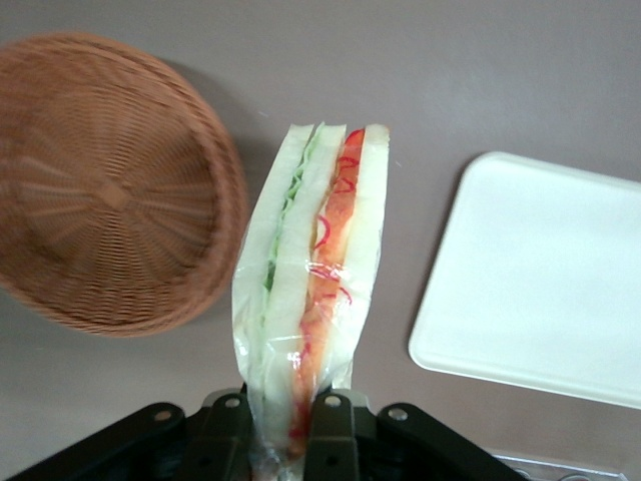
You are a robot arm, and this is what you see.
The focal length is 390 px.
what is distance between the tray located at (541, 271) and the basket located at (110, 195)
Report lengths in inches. approximately 19.0 inches
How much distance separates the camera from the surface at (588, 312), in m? approximately 0.457 metres
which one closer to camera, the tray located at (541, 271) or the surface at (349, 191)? the surface at (349, 191)
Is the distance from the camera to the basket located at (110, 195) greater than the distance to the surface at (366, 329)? no
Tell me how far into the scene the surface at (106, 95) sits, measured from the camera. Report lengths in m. approximately 0.377 metres
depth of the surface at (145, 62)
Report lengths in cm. approximately 32.9 centimetres
